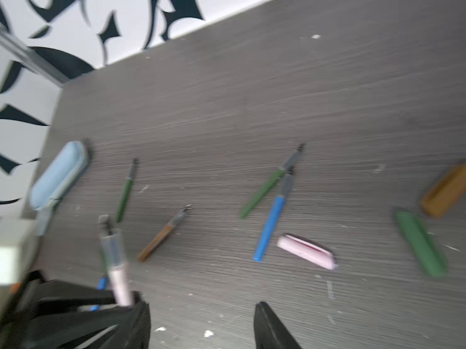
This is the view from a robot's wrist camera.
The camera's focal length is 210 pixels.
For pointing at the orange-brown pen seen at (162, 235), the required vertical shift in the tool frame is down.
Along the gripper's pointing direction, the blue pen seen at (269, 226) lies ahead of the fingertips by 6.3in.
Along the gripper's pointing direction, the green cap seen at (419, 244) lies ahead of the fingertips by 3.8in.
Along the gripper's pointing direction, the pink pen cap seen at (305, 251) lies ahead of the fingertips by 4.9in.
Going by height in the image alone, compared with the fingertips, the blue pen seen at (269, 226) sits higher.
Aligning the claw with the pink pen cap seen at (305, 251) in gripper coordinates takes 4.4in right and 3.0in down.
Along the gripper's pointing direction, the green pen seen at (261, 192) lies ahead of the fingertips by 7.7in.
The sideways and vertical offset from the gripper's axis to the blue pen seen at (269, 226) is 3.1in right and 2.7in down.
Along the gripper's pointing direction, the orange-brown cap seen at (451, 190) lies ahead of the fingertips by 4.6in.
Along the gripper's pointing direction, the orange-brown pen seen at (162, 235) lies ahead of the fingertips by 8.4in.
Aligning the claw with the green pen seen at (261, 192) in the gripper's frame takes 2.9in right and 1.7in down.
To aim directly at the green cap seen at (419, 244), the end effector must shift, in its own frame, down.
